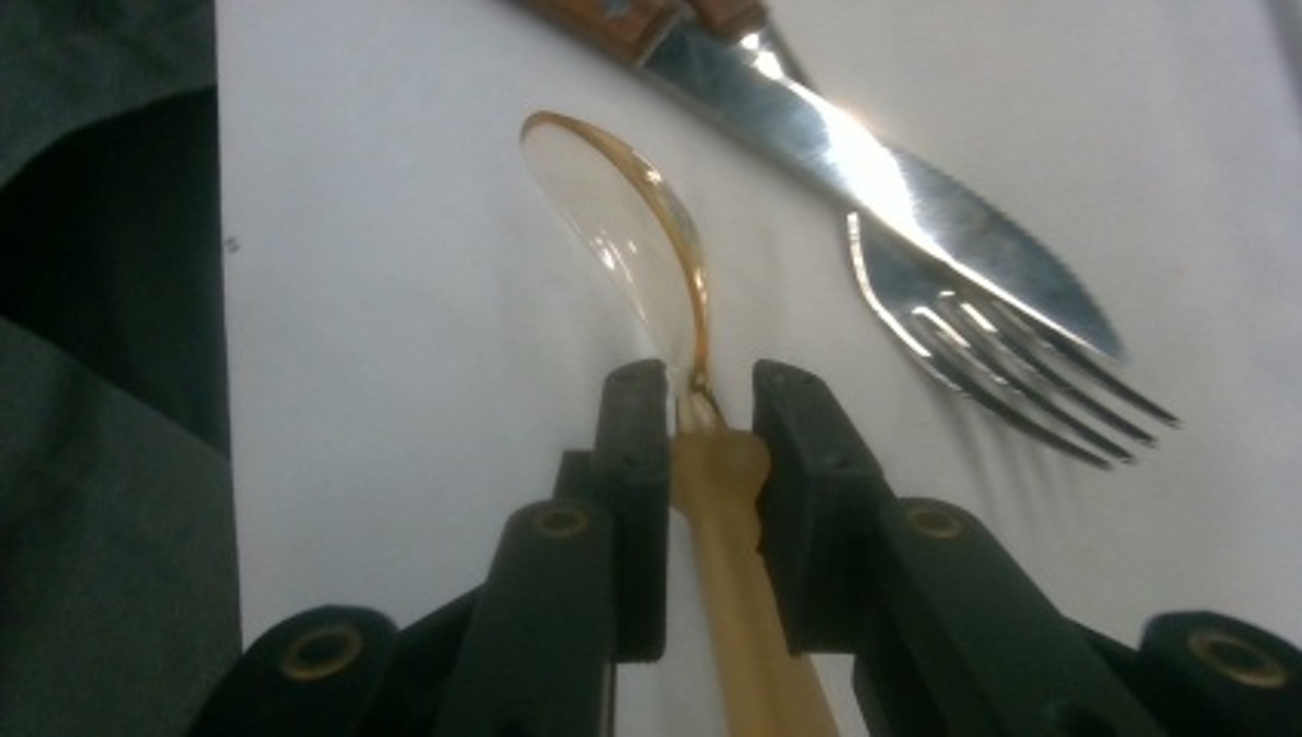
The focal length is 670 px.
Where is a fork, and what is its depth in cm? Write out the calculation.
Location: (987, 351)
Opposite edges: (853, 266), (1132, 441)
Apparent size = sqrt((1132 - 853)**2 + (441 - 266)**2) = 329 px
Physical size ~ 6.3 cm
Distance from the camera = focal length * physical size / apparent size = 670 * 6.3 / 329 = 12.8 cm
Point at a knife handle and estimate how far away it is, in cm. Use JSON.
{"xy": [621, 32], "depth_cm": 13.1}
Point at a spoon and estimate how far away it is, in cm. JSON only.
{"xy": [612, 194], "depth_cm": 13.4}
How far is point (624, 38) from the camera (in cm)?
13.0
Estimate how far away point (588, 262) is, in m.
0.132
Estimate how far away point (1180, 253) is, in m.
0.135
